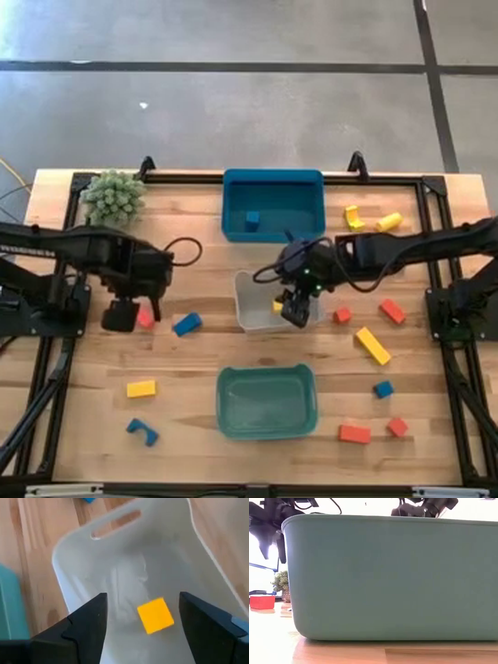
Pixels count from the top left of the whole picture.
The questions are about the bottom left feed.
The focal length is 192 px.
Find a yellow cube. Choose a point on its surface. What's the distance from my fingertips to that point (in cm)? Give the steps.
Where the fingertips would meet: pixel (145, 600), depth ~ 10.9 cm
Yellow cube: pixel (156, 615), depth ~ 20.3 cm
Forward = object depth - fingertip depth = 20.3 - 10.9 = 9.4 cm
Right of the fingertips ~ 2.1 cm
Down from the fingertips ~ 3.2 cm
Distance = sqrt(forward**2 + right**2 + down**2) = sqrt(9.4**2 + 2.1**2 + 3.2**2) = 10.1 cm
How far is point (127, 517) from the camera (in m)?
0.27
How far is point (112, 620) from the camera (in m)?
0.23
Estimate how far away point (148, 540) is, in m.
0.25
